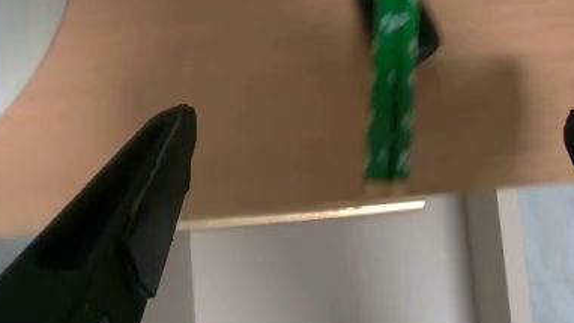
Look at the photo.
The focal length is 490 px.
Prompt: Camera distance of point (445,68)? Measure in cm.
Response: Approximately 16.3cm

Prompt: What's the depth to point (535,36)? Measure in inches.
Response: Approximately 6.3in

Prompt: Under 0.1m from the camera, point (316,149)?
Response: No

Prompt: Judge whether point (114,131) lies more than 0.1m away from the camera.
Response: Yes

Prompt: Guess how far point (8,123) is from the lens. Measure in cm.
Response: Approximately 17.6cm

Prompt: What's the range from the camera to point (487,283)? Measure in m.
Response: Approximately 0.471m

